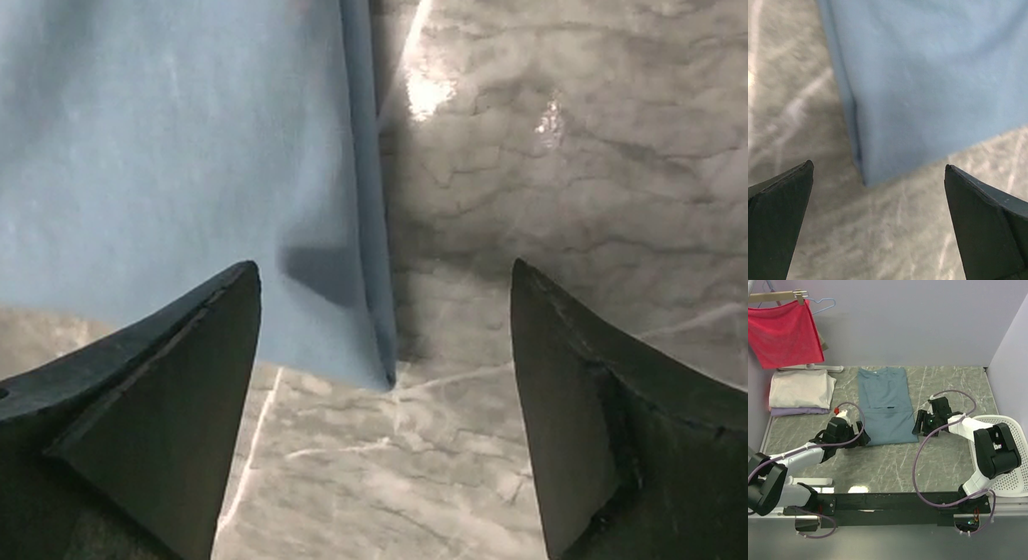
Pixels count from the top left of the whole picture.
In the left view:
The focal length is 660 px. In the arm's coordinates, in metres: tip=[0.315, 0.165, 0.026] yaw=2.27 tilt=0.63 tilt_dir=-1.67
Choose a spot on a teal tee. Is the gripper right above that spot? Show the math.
Teal tee: at (71, 47)
Going straight down, the gripper lands at: (411, 251)
Offset right in the picture ≈ -0.087 m
Offset up in the picture ≈ 0.044 m
Picture right, in the arm's axes = (cos(yaw), sin(yaw)) = (cos(2.27), sin(2.27)) = (-0.644, 0.765)
Picture up, in the arm's axes = (-sin(yaw), cos(yaw)) = (-0.765, -0.644)
Move = offset right · picture right + offset up · picture up = -0.087 · (-0.644, 0.765) + 0.044 · (-0.765, -0.644) = (0.022, -0.095) m
New position = tip + move = (0.315, 0.165) + (0.022, -0.095) = (0.337, 0.070) m
Distance to move = √(0.022² + (-0.095)²) = 0.098 m
Lined up (within 0.02 m)? 0.098 ≥ 0.02, so no
